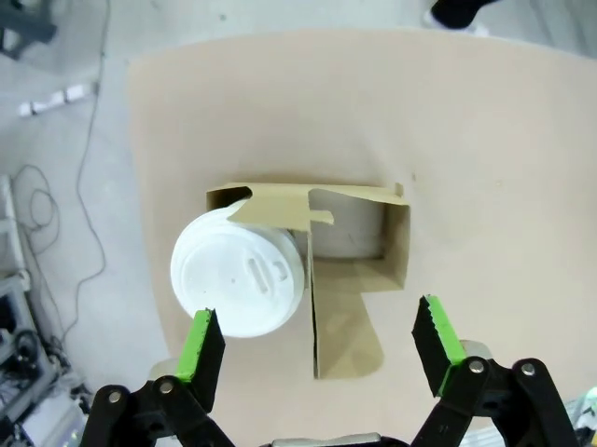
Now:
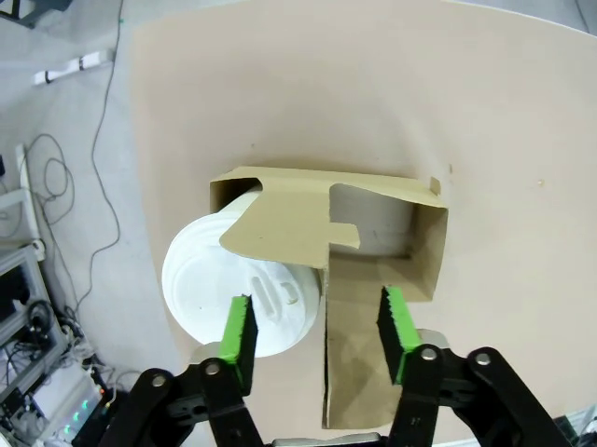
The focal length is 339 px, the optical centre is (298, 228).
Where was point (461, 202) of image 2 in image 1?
[424, 204]
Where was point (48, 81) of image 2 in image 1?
[33, 113]
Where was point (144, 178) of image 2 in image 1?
[142, 195]
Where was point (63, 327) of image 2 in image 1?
[50, 357]
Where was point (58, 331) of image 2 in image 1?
[45, 361]
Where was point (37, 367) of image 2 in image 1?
[26, 396]
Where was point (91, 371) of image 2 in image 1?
[79, 400]
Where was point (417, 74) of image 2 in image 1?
[379, 96]
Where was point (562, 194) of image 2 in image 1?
[517, 192]
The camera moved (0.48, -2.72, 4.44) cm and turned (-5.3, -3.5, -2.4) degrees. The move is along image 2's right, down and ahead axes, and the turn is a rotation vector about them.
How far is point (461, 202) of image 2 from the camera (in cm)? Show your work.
Same point in image 1: (424, 204)
Lens distortion: too large to triangulate
Estimated depth ≈ 31.7 cm
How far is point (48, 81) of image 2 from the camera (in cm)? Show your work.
Same point in image 1: (33, 113)
Lens distortion: too large to triangulate
Estimated depth ≈ 117.1 cm
